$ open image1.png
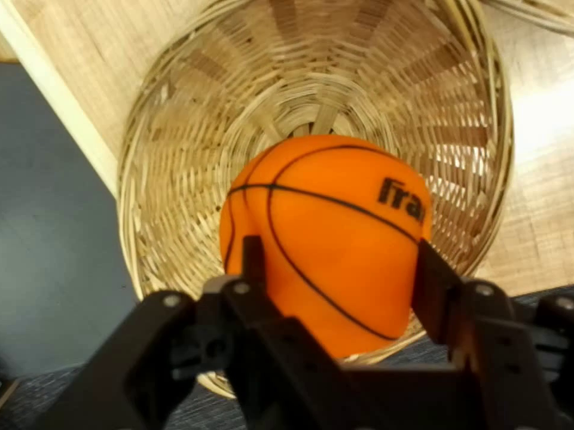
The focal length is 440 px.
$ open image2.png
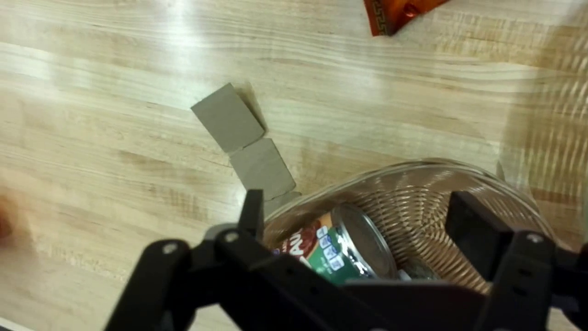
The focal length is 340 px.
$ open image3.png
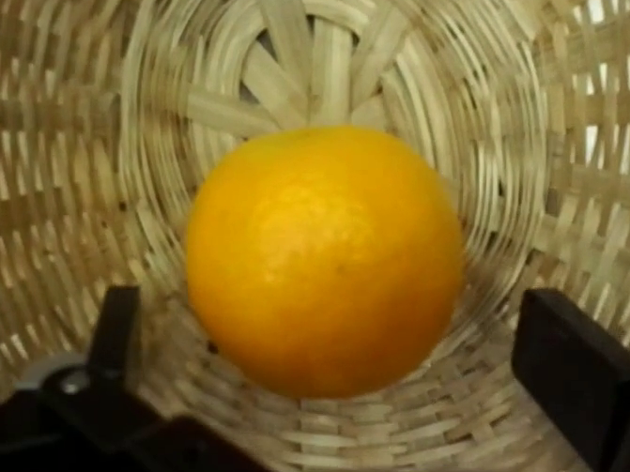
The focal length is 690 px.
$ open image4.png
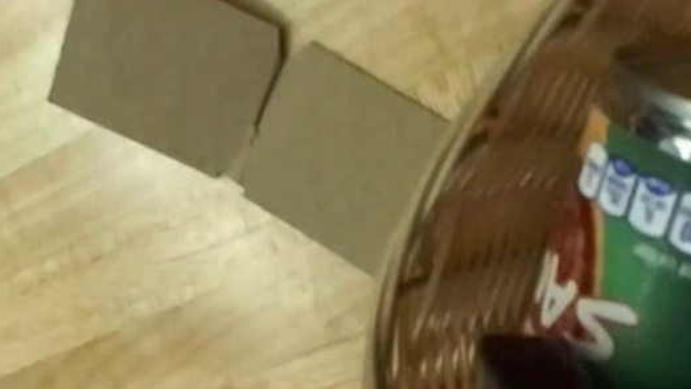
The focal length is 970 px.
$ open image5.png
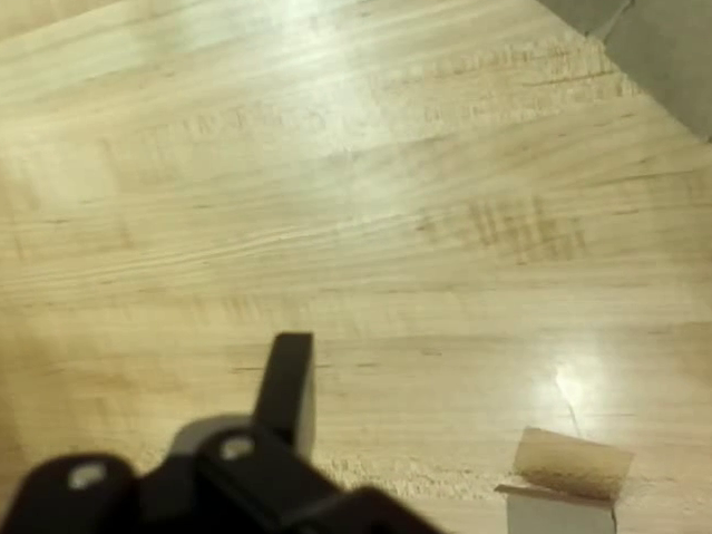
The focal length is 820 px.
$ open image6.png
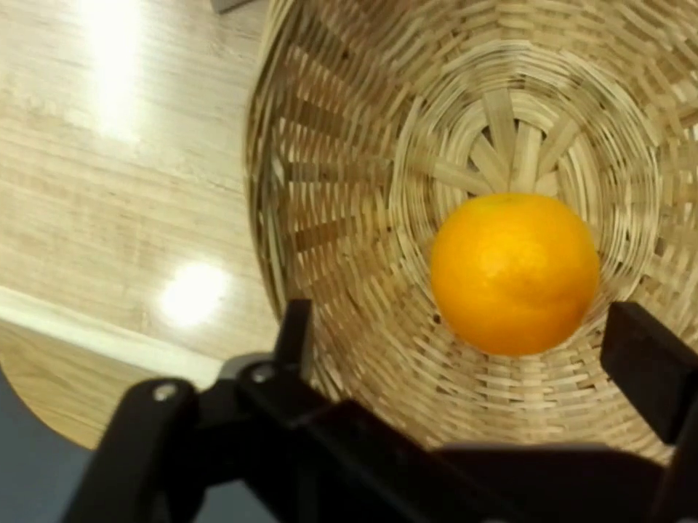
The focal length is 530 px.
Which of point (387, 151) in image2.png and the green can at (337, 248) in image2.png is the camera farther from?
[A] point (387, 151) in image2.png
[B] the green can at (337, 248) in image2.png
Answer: A
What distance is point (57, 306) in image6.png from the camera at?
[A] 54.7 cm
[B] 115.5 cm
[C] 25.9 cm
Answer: C
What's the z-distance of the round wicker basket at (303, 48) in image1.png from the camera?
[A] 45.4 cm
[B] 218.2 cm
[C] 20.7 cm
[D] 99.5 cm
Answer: C
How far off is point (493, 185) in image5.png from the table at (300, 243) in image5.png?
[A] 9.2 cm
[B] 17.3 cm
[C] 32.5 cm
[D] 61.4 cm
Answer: A
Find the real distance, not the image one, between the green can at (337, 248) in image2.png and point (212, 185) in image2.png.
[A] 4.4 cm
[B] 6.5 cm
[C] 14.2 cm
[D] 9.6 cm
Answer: C
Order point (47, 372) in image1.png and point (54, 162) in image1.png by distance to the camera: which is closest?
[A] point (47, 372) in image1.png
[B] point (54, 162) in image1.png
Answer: B
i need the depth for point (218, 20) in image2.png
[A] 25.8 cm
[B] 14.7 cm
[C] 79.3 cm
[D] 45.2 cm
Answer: A
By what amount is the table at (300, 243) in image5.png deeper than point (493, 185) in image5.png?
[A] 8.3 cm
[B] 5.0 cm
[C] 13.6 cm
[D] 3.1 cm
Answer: B
